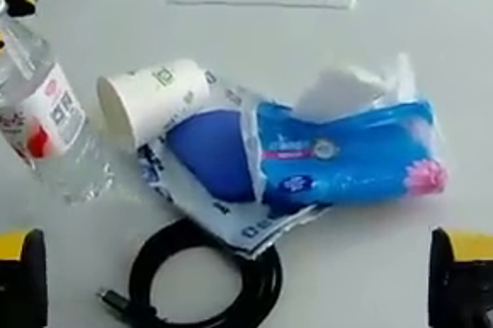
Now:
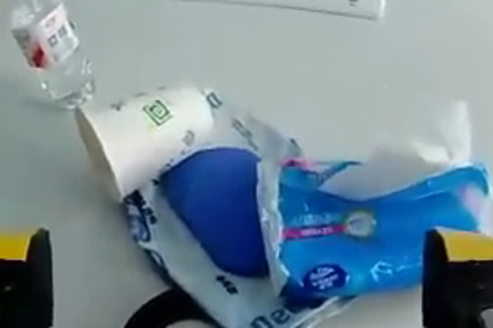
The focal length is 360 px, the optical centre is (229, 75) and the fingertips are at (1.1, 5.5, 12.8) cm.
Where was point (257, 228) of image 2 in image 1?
[245, 165]
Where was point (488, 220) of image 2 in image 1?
[438, 150]
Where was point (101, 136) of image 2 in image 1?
[119, 93]
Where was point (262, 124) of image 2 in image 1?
[250, 92]
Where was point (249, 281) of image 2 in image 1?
[239, 204]
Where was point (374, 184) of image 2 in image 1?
[330, 111]
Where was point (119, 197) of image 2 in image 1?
[134, 148]
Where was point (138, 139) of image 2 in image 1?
[149, 96]
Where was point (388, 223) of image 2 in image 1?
[348, 148]
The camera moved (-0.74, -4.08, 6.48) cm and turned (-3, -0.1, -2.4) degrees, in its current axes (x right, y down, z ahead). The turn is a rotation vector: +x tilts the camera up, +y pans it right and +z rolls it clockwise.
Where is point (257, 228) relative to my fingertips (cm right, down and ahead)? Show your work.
Match in image 1: (245, 165)
Lens distortion: too large to triangulate
Depth ~ 21.1 cm
Right of the camera ~ 1.8 cm
Down from the camera ~ 9.7 cm
From the fingertips = (right, down, depth) - fingertips = (1.8, 9.7, 21.1) - (1.1, 5.5, 12.8) = (0.7, 4.2, 8.3) cm
Between the fingers? no
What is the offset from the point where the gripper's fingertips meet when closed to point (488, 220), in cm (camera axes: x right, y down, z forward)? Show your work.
Match in image 1: (438, 150)
Lens distortion: too large to triangulate
Depth ~ 15.9 cm
Right of the camera ~ 15.4 cm
Down from the camera ~ 8.6 cm
From the fingertips = (right, down, depth) - fingertips = (15.4, 8.6, 15.9) - (1.1, 5.5, 12.8) = (14.3, 3.1, 3.1) cm
Between the fingers? no
